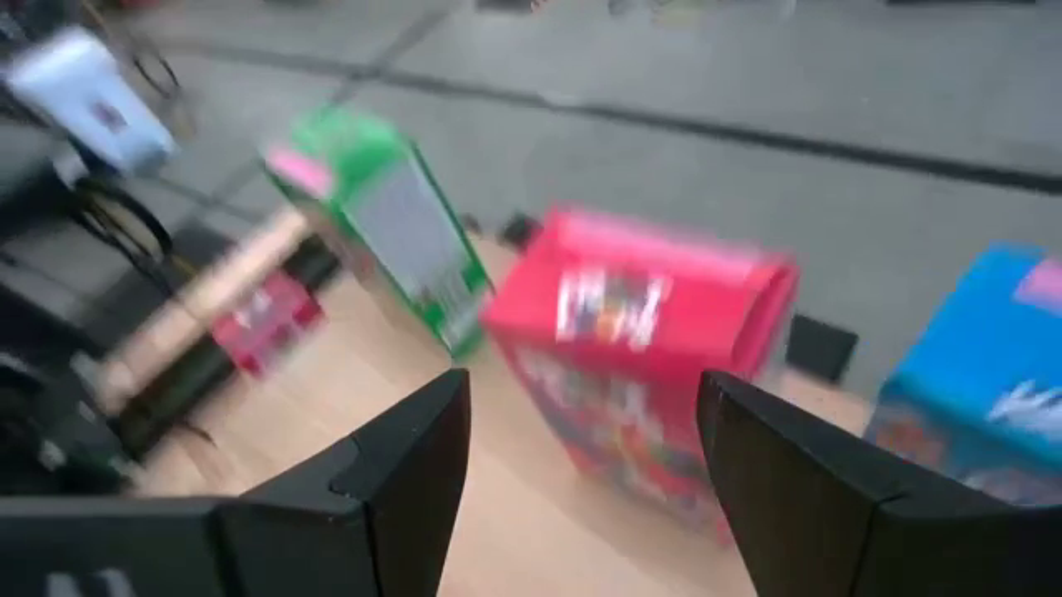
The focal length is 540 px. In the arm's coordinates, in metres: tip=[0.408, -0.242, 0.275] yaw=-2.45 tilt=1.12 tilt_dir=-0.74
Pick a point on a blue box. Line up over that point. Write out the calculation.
Blue box: pixel (993, 385)
Going straight down, the gripper lands at: (666, 578)
Gap right in the image ≈ 0.075 m
Gap up in the image ≈ -0.004 m
Image right, in the arm's axes = (cos(yaw), sin(yaw)) = (cos(-2.45), sin(-2.45)) = (-0.770, -0.638)
Image up, in the arm's axes = (-sin(yaw), cos(yaw)) = (0.638, -0.770)
Move = gap right * image right + gap up * image up = 0.075 * (-0.770, -0.638) + (-0.004) * (0.638, -0.770) = (-0.060, -0.045) m
New position = tip + move = (0.408, -0.242) + (-0.060, -0.045) = (0.348, -0.287) m
Distance to move = sqrt((-0.060)^2 + (-0.045)^2) = 0.075 m
Lined up to begin with (within 0.02 m)? 0.075 >= 0.02, so no
